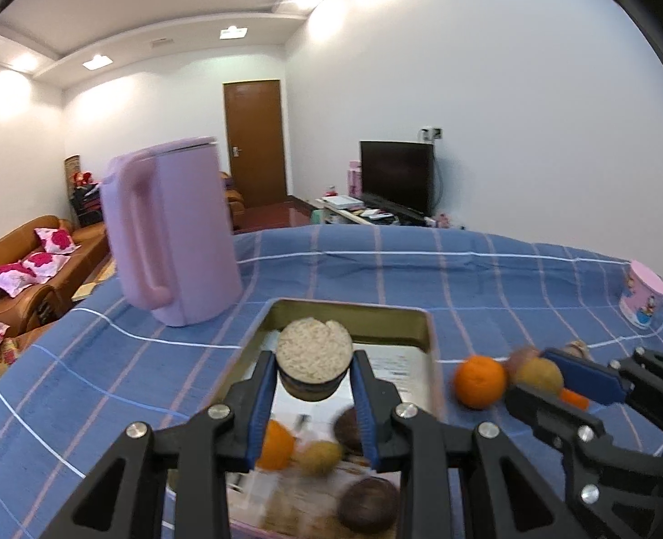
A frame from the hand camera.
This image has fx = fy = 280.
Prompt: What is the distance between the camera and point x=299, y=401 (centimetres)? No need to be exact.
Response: 20 centimetres.

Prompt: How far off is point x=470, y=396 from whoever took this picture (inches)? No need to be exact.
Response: 7 inches.

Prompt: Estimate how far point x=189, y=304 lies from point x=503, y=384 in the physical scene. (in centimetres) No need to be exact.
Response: 33 centimetres.

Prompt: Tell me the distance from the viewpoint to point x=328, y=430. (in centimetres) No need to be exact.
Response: 18 centimetres.

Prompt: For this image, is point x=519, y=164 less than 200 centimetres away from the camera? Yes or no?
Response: Yes.

